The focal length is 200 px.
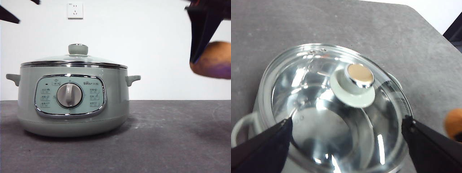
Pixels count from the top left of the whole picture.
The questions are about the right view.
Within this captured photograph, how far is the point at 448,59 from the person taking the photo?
2.796 ft

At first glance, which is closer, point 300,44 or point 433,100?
point 300,44

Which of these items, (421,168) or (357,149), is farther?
(357,149)

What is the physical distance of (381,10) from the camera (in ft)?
3.053

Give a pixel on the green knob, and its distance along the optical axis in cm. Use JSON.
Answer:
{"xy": [356, 86], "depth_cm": 26.5}

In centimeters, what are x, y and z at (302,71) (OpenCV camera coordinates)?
(-7.6, -2.6, 35.0)

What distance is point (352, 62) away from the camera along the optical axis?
38.4 cm

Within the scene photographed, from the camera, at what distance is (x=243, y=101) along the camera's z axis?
1.322ft

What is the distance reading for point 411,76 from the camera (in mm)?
672

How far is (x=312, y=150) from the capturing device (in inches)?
14.58

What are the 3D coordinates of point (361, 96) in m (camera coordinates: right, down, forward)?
(0.020, 0.014, 0.278)

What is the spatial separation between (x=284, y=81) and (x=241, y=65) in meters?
0.194

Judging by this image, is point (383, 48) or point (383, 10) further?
point (383, 10)

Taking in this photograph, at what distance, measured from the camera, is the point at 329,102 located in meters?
0.401

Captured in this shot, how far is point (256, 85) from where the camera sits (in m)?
0.437

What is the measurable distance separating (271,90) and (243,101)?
0.496 feet

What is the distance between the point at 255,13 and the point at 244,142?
586mm

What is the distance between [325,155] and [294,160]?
0.483ft
